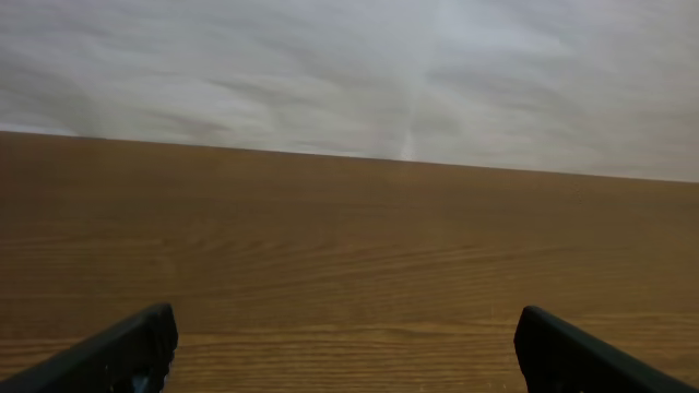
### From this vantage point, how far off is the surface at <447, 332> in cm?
Around 33.0 centimeters

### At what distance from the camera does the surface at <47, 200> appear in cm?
Around 40.9 centimeters

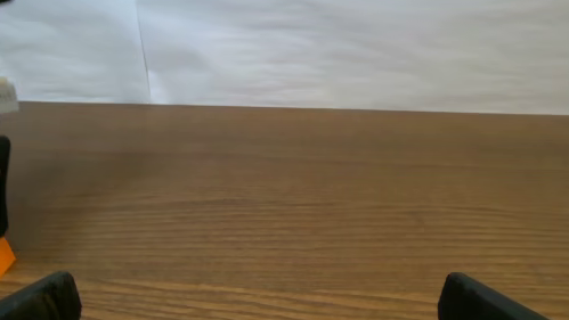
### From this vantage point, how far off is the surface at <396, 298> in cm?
Around 30.3 centimeters

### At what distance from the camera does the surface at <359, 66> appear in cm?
Around 59.2 centimeters

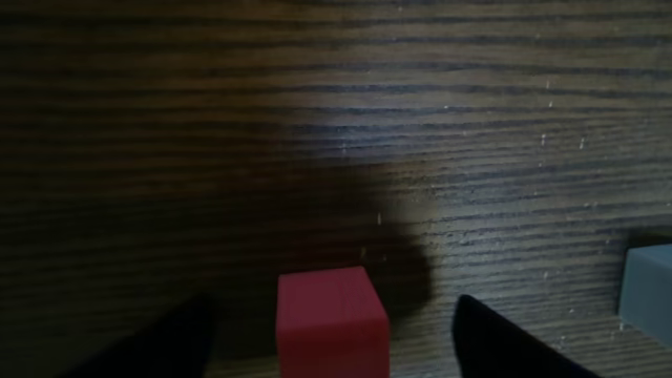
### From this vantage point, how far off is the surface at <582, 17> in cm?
Around 9.6 centimeters

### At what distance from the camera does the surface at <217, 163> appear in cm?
Around 9.3 centimeters

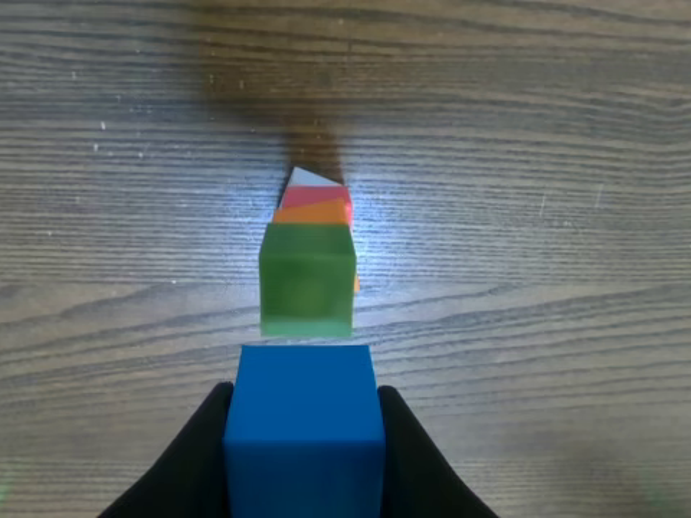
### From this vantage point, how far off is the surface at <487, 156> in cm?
Around 22.2 centimeters

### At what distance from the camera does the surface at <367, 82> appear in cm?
Around 20.7 centimeters

